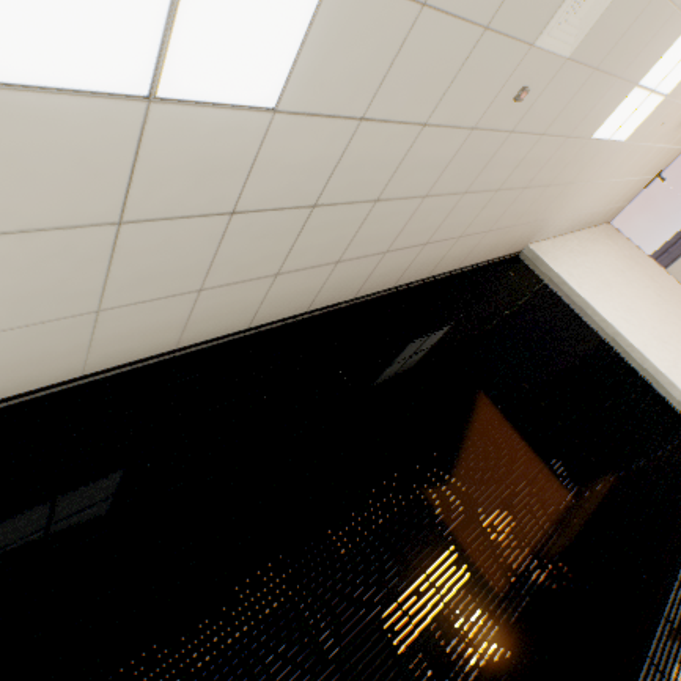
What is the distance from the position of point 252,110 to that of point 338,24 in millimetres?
423

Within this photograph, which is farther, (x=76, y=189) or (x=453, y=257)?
(x=453, y=257)

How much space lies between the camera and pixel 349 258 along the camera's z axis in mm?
3228

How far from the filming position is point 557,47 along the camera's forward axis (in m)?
2.69

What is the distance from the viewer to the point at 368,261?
3.45 meters

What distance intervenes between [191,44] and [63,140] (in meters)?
0.47

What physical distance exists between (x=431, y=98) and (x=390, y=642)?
2569 millimetres

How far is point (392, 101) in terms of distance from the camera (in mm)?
2188

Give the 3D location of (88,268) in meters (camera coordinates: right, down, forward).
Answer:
(-0.97, -0.29, 1.88)

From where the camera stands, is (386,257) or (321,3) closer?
(321,3)

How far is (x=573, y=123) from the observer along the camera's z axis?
3731mm

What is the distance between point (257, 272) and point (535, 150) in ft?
7.92

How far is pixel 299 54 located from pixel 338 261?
1.59 meters

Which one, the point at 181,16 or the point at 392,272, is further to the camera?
the point at 392,272

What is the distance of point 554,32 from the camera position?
2543 mm

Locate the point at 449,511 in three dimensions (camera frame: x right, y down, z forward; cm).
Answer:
(63, 99, 309)

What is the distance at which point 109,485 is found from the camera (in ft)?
7.48

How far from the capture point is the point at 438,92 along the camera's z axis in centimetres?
234

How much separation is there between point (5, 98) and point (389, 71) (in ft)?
4.68

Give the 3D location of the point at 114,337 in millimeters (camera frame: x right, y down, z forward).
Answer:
(-1068, -26, 2340)

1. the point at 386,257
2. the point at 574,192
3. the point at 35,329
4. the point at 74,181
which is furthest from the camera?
the point at 574,192

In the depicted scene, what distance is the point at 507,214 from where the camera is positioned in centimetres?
450

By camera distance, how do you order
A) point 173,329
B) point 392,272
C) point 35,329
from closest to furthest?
point 35,329
point 173,329
point 392,272
